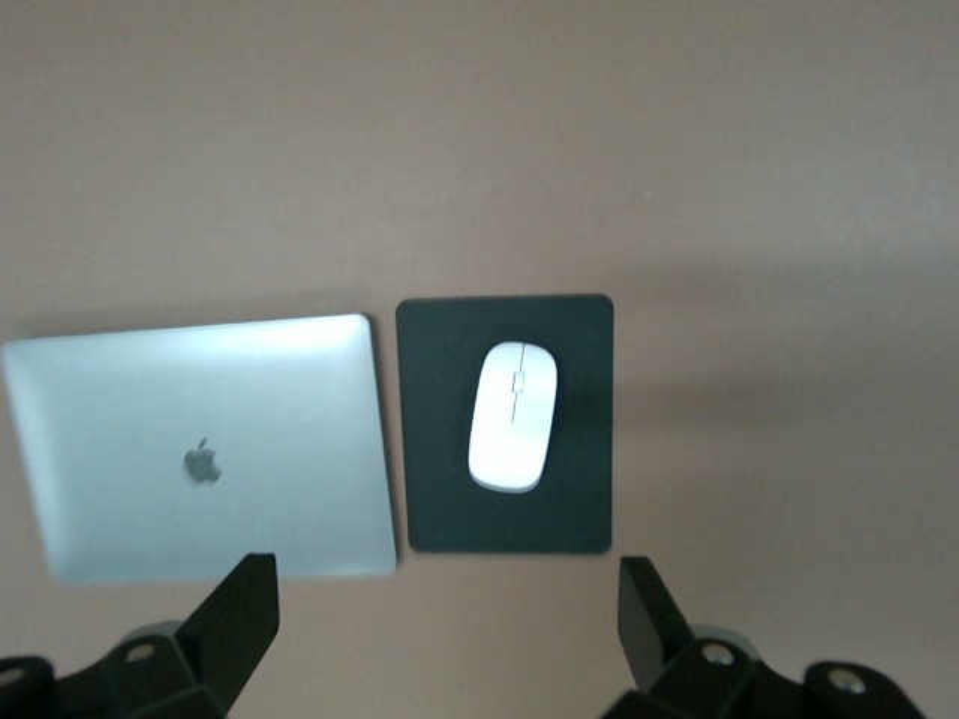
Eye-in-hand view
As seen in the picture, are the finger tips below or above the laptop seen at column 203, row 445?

Below.

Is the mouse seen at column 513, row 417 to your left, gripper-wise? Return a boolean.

False

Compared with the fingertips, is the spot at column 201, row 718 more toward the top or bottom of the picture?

Bottom.

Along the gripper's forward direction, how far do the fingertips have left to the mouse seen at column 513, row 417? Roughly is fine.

27 cm.

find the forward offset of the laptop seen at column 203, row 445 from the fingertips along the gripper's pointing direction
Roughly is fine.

30 cm.

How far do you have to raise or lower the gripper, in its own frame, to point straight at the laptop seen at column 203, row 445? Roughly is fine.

3 cm down.

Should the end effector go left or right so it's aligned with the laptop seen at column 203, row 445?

Left.

